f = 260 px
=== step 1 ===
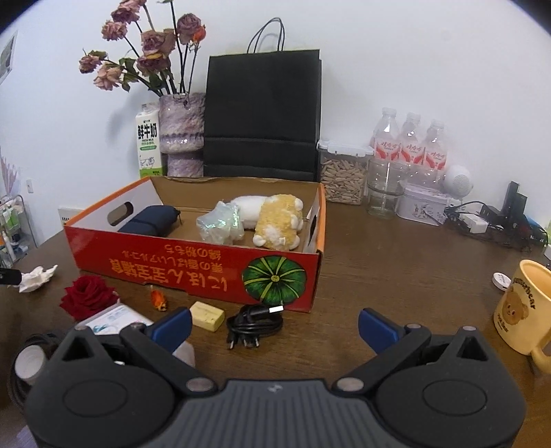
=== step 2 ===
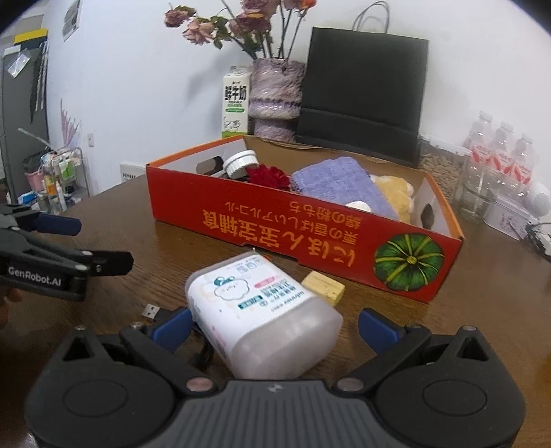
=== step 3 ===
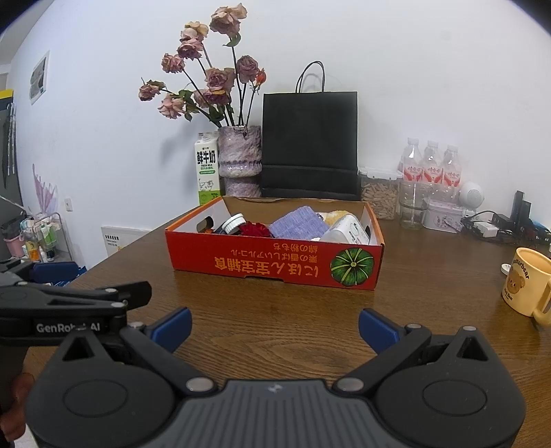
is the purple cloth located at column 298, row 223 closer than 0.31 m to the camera No.
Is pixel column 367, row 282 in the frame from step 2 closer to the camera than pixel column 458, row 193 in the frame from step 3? Yes.
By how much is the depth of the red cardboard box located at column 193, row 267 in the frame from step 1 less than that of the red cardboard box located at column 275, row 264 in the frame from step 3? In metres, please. 0.118 m.
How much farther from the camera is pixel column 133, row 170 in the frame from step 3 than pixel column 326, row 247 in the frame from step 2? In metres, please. 0.738 m.
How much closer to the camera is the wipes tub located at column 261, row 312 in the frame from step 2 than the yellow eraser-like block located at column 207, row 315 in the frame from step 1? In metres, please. 0.096 m.
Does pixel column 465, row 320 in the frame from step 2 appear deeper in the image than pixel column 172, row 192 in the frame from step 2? No.
